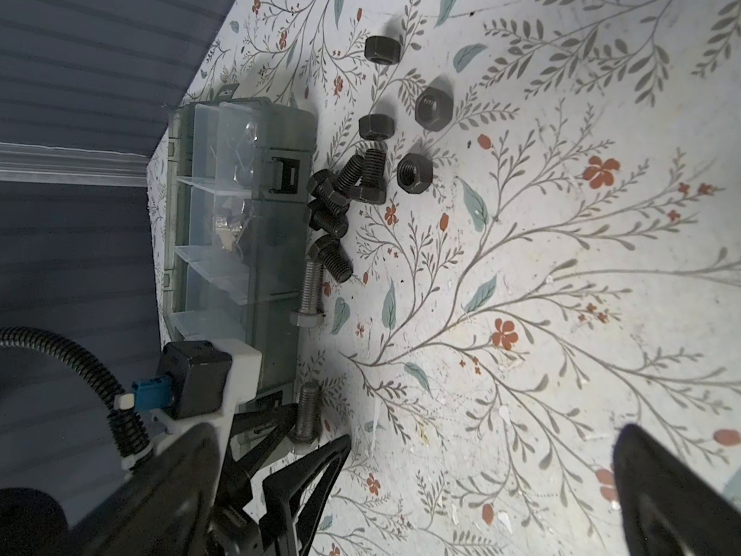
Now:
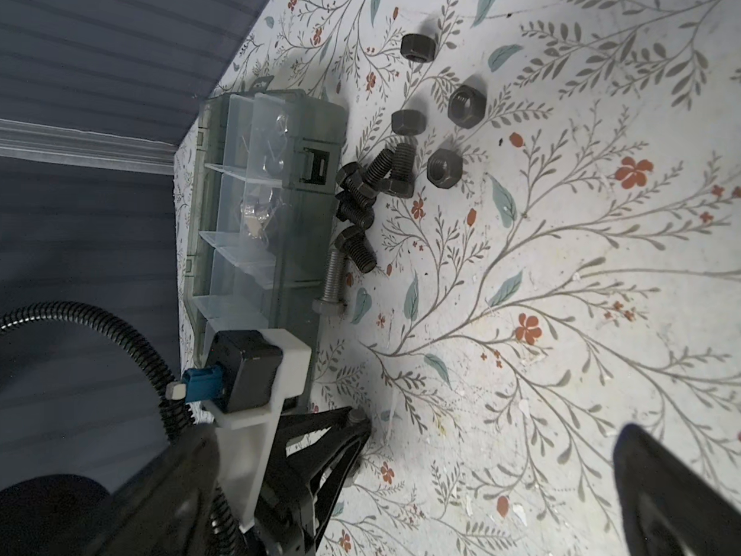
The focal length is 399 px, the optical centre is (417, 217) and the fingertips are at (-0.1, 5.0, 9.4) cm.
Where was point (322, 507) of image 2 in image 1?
[306, 527]
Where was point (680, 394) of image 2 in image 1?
[656, 395]
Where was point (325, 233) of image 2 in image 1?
[300, 243]
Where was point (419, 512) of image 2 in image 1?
[406, 523]
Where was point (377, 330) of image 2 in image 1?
[356, 340]
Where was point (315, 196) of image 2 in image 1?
[287, 205]
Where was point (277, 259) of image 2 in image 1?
[251, 272]
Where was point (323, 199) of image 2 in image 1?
[296, 208]
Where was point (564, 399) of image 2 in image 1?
[543, 404]
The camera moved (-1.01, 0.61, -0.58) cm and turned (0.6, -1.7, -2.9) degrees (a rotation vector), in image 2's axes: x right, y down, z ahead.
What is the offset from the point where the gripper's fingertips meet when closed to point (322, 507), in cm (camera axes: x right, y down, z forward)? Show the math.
In image 1: (306, 527)
Lens distortion: small, but non-square pixels can throw off triangulation
Depth ≈ 26.9 cm
Right of the camera ≈ -6.4 cm
Down from the camera ≈ 18.3 cm
From the fingertips = (right, down, depth) - fingertips = (-6.4, 18.3, 26.9) - (-0.1, 5.0, 9.4) = (-6.3, 13.3, 17.5) cm
Between the fingers? no
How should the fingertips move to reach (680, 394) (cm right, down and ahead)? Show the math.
In image 1: (656, 395)
Lens distortion: small
With the camera's turn undone = (656, 395) rotated by (-0.6, 1.7, 2.9) degrees = (664, 416)
Disparity in y = 416 - 394 = 22 px
Pixels from centre = 416 - 217 = 199 px
Depth = (focal length * move down - pixels from centre * move ahead) / disparity = (399 * 0.61 - 199 * (-0.58)) / 22 = (243.39 - (-115.42)) / 22 = 358.81 / 22 = 16.3 cm
Right of the camera ≈ 10.8 cm
Down from the camera ≈ 6.8 cm
From the fingertips = (right, down, depth) - fingertips = (10.8, 6.8, 16.3) - (-0.1, 5.0, 9.4) = (10.9, 1.8, 6.9) cm
Between the fingers? no
